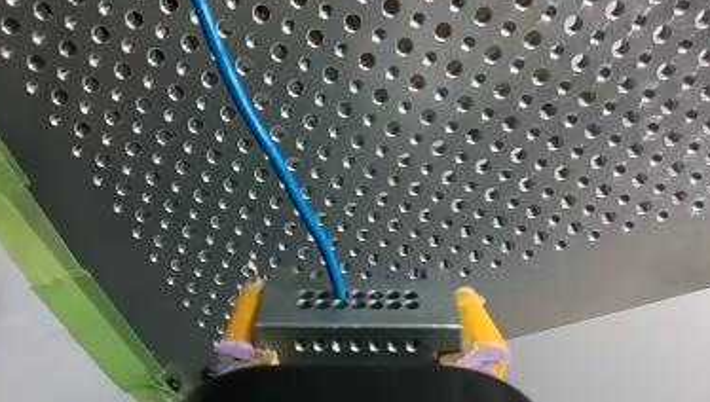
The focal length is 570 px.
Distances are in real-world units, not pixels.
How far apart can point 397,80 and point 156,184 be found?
0.490ft

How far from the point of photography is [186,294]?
37.1cm

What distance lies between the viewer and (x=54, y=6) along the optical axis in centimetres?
27.8

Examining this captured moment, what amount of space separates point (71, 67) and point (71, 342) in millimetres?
202

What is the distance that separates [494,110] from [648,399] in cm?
31.3

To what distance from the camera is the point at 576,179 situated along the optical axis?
12.69 inches

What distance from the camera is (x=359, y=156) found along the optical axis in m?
0.317

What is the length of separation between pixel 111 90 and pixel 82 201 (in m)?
0.076

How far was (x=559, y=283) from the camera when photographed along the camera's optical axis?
0.361 m

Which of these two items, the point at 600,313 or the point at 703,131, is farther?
the point at 600,313

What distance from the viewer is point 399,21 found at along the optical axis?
10.99 inches

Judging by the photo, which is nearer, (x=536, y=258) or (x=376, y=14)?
(x=376, y=14)

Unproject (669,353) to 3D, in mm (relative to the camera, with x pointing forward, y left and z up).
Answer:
(420, -231, -113)

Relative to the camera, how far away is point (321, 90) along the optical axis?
29.8 cm

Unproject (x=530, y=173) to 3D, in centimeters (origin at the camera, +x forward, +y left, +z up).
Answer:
(32.1, -9.8, 1.5)

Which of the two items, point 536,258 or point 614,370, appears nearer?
point 536,258

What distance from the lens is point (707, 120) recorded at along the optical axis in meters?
0.304
